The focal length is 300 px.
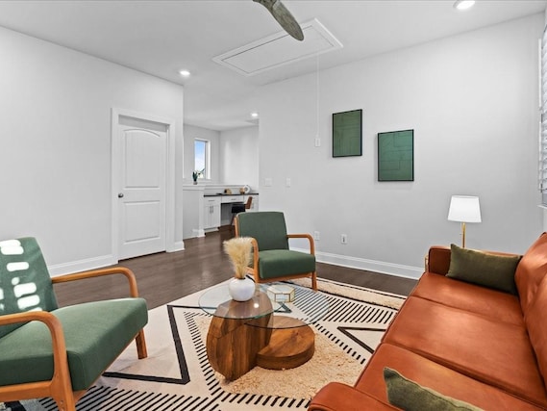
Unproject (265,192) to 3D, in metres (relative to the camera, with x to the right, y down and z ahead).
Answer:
(-0.13, -0.22, 4.90)

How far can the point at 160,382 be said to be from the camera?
1656mm

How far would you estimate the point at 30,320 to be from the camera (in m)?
1.16

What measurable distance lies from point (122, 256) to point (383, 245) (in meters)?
3.67

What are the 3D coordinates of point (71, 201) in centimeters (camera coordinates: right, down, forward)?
(-256, -5, 375)

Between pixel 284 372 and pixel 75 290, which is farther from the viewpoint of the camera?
pixel 75 290

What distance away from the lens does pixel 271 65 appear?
4098 millimetres

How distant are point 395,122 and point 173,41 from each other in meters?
2.85

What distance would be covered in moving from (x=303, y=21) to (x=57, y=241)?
3798 millimetres

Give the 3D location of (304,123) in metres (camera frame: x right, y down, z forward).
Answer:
(0.46, -1.22, 4.48)

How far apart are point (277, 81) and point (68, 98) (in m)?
2.88

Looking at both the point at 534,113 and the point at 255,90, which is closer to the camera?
the point at 534,113

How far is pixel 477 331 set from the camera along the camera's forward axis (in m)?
1.39

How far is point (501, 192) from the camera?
123 inches

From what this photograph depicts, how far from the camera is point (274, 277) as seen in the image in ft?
9.12

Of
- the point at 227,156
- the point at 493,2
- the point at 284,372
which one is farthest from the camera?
the point at 227,156

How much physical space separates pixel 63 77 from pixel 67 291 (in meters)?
2.58

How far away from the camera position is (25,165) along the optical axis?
3353 mm

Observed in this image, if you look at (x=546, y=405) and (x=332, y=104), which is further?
(x=332, y=104)

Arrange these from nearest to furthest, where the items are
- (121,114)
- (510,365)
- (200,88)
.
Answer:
(510,365) → (121,114) → (200,88)

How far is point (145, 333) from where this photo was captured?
2193mm

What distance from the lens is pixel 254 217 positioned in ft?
10.8

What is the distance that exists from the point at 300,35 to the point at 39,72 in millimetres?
3169
